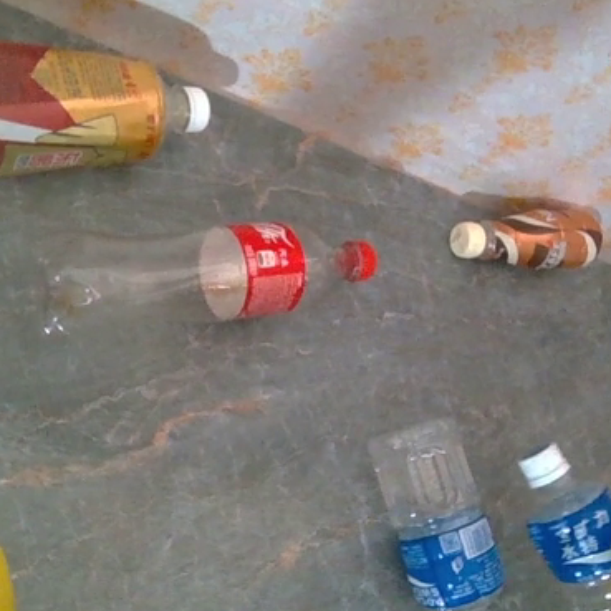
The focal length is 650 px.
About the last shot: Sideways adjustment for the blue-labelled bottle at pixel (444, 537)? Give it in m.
right by 0.076 m
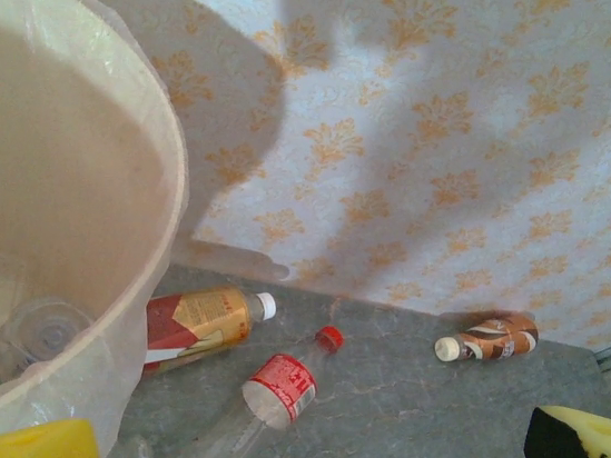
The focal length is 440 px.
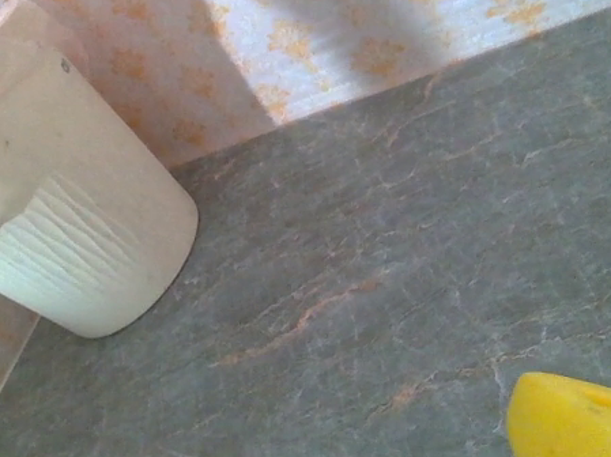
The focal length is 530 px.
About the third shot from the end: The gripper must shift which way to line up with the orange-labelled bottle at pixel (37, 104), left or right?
left
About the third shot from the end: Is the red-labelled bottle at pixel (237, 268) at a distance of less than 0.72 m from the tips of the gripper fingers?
yes
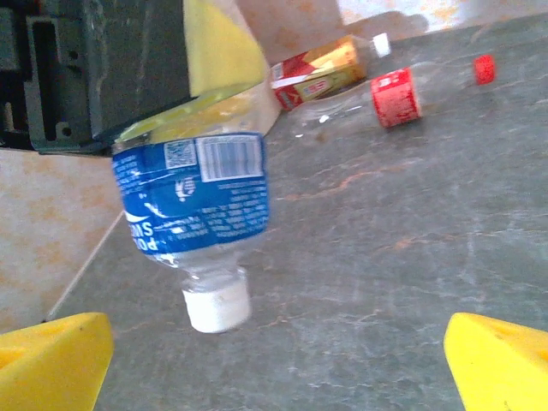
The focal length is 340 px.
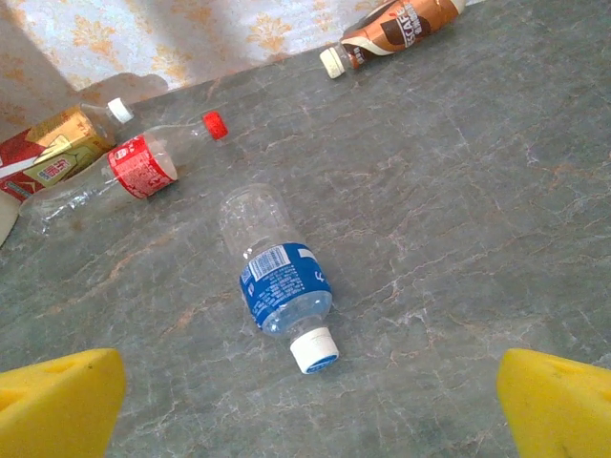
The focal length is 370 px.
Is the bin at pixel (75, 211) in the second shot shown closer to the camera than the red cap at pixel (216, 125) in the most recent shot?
yes
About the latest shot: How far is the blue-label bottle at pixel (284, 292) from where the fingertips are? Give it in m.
0.174 m
